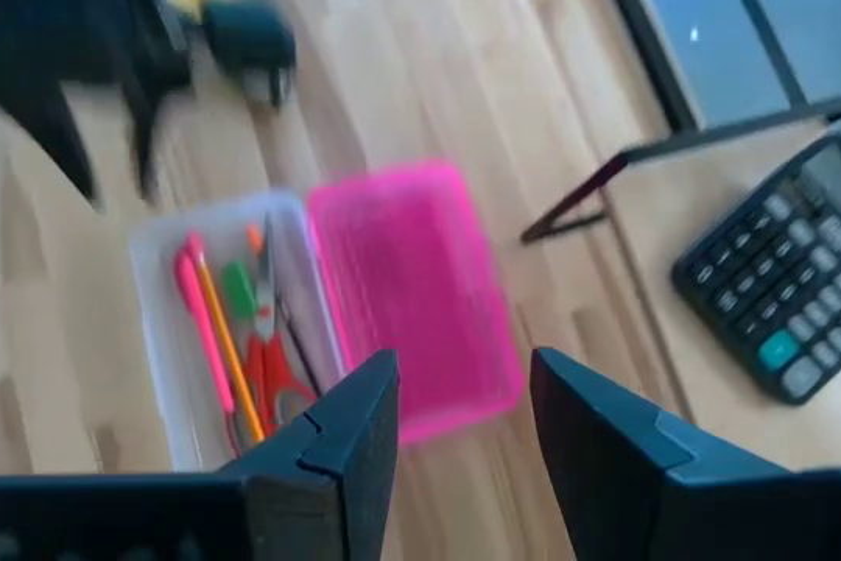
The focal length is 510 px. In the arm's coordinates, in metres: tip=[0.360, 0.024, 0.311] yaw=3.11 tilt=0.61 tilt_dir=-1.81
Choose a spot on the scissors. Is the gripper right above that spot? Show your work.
Scissors: at (282, 396)
Spot straight below the gripper: (381, 393)
Error right in the image ≈ -0.078 m
Error up in the image ≈ -0.003 m
Image right, in the arm's axes = (cos(yaw), sin(yaw)) = (cos(3.11), sin(3.11)) = (-1.000, 0.032)
Image up, in the arm's axes = (-sin(yaw), cos(yaw)) = (-0.032, -1.000)
Move = error right × image right + error up × image up = -0.078 × (-1.000, 0.032) + (-0.003) × (-0.032, -1.000) = (0.078, 0.001) m
Target = tip + move = (0.360, 0.024) + (0.078, 0.001) = (0.438, 0.025) m
Distance to move = √(0.078² + 0.001²) = 0.078 m
Lined up (within 0.02 m)? 0.078 ≥ 0.02, so no
